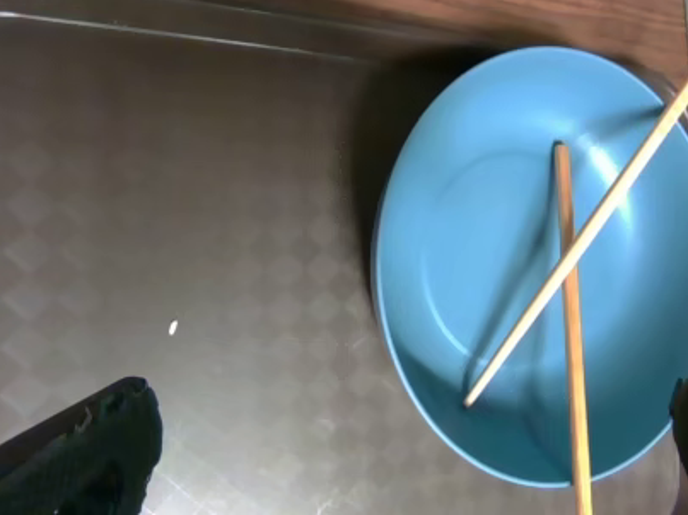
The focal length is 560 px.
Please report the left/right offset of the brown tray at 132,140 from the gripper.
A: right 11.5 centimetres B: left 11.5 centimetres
B
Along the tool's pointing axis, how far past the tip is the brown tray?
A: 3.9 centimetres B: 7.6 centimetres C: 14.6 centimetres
C
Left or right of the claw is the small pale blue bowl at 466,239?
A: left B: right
B
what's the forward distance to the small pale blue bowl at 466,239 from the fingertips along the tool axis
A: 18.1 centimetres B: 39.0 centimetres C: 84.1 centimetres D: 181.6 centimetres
A
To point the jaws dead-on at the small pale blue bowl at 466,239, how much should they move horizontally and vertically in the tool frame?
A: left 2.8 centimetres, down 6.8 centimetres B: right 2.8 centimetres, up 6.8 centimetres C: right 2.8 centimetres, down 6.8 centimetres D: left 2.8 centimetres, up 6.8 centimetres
C
